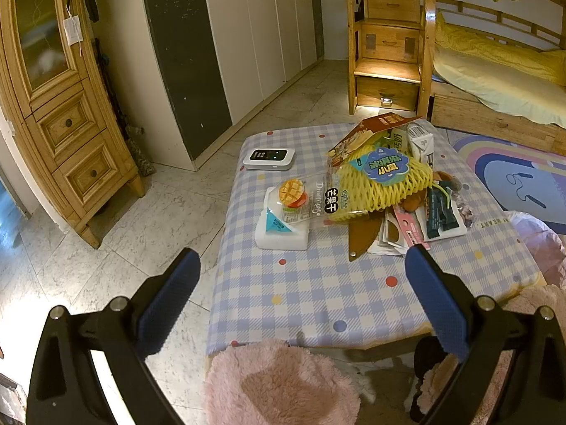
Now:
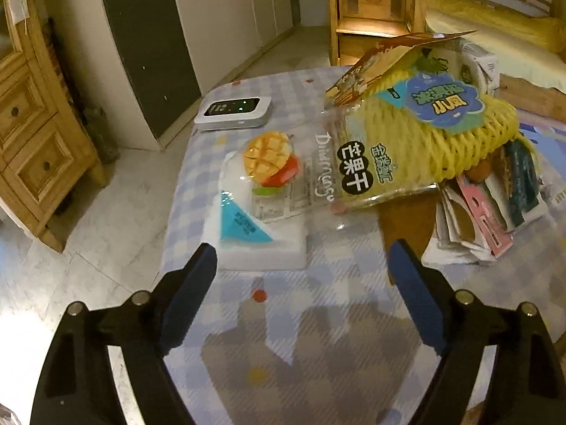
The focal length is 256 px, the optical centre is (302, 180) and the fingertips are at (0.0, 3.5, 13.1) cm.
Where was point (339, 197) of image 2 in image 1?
[322, 214]
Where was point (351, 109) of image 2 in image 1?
[336, 169]
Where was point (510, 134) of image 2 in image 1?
[424, 185]
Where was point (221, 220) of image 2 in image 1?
[266, 222]
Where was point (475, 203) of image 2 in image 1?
[405, 223]
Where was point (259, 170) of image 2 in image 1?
[286, 199]
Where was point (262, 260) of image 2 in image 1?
[285, 243]
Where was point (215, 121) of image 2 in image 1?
[257, 164]
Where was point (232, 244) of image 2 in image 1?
[271, 233]
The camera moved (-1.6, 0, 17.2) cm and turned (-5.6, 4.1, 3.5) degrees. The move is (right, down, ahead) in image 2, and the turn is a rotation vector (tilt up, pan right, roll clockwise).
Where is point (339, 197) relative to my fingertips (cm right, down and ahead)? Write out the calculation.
Same point in image 1: (322, 214)
Lens distortion: small
Without the rotation = (322, 214) rotated by (5.6, -4.1, -3.5) degrees = (305, 188)
Parallax in x = 305 − 339 = -34 px
Pixels from centre = 305 − 302 = 3 px
Depth = (focal length × move right − pixels from centre × move ahead) ÷ parallax = (256 × (-1.6) − 3 × 17.2) ÷ (-34) = (-409.6 − 51.6) ÷ (-34) = -461.2 ÷ (-34) = 13.6 cm
Right of the camera = (x − centre x) × depth ÷ focal length = (339 − 302) × 13.6 ÷ 256 = 2.0 cm
Down from the camera = (y − centre y) × depth ÷ focal length = (197 − 180) × 13.6 ÷ 256 = 0.9 cm
Offset = (right, down, depth) − fingertips = (2.0, 0.9, 13.6) − (0.0, 3.5, 13.1) = (2.0, -2.6, 0.5) cm
Between the fingers? no
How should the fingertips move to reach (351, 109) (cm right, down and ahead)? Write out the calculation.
Same point in image 1: (336, 169)
Lens distortion: small
Without the rotation = (336, 169) rotated by (5.6, -4.1, -3.5) degrees = (316, 142)
Parallax in x = 316 − 351 = -35 px
Pixels from centre = 316 − 302 = 14 px
Depth = (focal length × move right − pixels from centre × move ahead) ÷ parallax = (256 × (-1.6) − 14 × 17.2) ÷ (-35) = (-409.6 − 240.8) ÷ (-35) = -650.4 ÷ (-35) = 18.6 cm
Right of the camera ≈ 3.7 cm
Down from the camera ≈ -5.4 cm
Offset = (right, down, depth) − fingertips = (3.7, -5.4, 18.6) − (0.0, 3.5, 13.1) = (3.7, -8.9, 5.5) cm
Between the fingers? no
